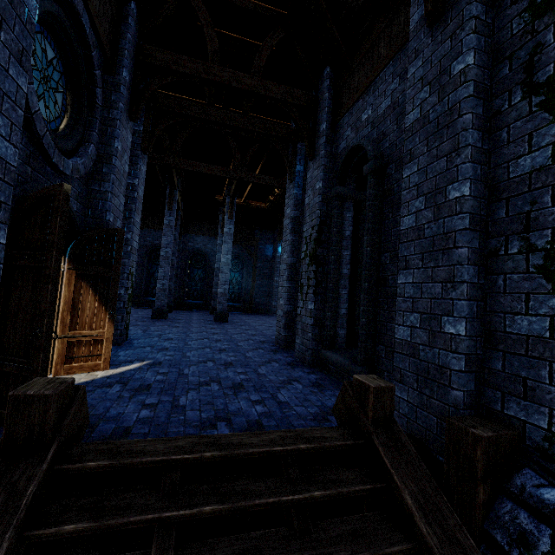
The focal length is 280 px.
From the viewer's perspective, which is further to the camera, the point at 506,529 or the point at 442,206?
the point at 442,206

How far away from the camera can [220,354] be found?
7164 mm

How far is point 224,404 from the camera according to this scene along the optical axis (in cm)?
400

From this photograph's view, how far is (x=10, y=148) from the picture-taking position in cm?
258

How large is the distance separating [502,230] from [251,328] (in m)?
11.1

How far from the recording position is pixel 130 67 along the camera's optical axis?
591cm

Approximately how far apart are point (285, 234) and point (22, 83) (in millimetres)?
7057

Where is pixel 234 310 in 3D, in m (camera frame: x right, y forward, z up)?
(-3.49, 22.55, -2.71)

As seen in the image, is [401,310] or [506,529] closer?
[506,529]

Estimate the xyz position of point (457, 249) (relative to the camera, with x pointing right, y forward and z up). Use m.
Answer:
(1.94, 3.00, 0.30)

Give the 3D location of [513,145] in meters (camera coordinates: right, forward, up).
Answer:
(2.40, 2.82, 1.34)

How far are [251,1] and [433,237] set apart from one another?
7.80 metres

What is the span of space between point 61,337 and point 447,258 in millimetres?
5853

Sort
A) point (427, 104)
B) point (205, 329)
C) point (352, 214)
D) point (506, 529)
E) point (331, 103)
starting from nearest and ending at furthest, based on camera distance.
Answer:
1. point (506, 529)
2. point (427, 104)
3. point (352, 214)
4. point (331, 103)
5. point (205, 329)

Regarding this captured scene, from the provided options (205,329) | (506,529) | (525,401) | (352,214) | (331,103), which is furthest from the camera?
(205,329)

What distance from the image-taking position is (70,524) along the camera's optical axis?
1798 millimetres

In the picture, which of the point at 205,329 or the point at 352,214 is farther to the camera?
the point at 205,329

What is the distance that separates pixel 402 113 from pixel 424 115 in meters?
1.02

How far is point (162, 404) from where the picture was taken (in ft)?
12.6

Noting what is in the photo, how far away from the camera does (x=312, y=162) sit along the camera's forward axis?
7387mm

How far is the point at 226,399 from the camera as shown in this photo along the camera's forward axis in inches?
165

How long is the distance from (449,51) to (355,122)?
2.69 meters

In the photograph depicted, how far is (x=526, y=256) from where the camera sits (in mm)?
2615
